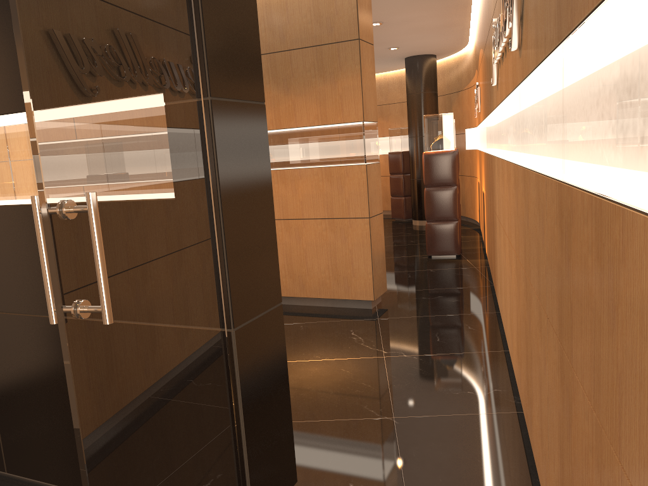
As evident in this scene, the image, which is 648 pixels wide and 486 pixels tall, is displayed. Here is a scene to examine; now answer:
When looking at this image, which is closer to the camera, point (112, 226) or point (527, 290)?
point (112, 226)

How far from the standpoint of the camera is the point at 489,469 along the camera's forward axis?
275 centimetres

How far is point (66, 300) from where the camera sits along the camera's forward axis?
4.29ft

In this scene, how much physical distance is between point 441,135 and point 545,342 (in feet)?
19.4

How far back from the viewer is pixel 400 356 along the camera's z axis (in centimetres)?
432

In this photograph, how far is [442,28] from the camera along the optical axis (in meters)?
8.49

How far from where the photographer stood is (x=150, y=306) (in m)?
1.66

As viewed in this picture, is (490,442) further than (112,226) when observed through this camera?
Yes

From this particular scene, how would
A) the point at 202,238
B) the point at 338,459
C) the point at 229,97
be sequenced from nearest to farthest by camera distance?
the point at 202,238 < the point at 229,97 < the point at 338,459

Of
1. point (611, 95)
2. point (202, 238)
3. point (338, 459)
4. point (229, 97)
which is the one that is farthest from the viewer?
point (338, 459)

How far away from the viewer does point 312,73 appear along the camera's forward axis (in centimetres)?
542

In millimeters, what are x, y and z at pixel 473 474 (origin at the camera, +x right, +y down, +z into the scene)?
(722, 1121, 2720)

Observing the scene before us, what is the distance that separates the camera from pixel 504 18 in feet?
9.79

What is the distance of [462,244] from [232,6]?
726 centimetres

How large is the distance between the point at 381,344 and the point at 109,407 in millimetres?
3347

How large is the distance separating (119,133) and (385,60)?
33.9 ft

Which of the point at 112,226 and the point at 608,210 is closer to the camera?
the point at 608,210

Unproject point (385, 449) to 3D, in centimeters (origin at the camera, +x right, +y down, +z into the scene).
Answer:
(33, 110, 300)

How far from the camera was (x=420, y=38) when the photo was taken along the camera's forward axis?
912cm

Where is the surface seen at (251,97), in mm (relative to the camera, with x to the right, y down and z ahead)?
(-296, -592, 2289)

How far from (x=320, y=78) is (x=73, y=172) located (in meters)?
4.33

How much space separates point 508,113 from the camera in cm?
350

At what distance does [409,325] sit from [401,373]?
1101 mm
